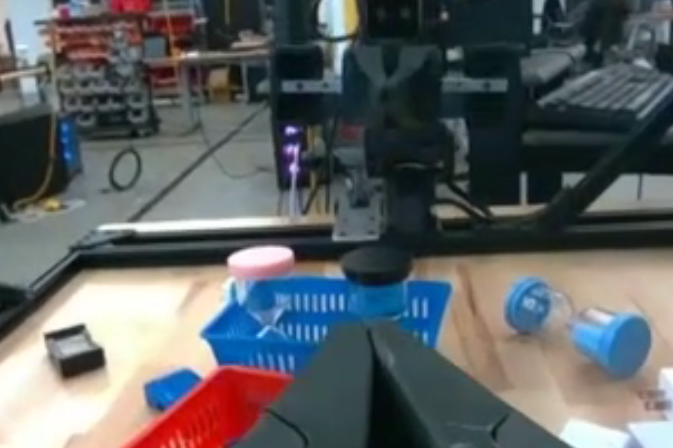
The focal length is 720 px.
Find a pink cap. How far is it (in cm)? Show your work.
Location: (257, 261)
Edges: (228, 267), (292, 259)
Size in pixels = √((292 - 228)² + (267 - 259)²) = 64 px
Actual size ≈ 4.2 cm
Distance = focal length × actual size / size in pixels = 720 × 4.2 / 64 = 47.2 cm
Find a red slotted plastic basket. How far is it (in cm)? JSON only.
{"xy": [177, 446], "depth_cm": 38.0}
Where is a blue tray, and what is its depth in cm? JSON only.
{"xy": [277, 351], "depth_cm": 45.9}
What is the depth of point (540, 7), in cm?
145.8
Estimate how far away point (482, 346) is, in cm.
54.9
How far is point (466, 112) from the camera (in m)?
0.560
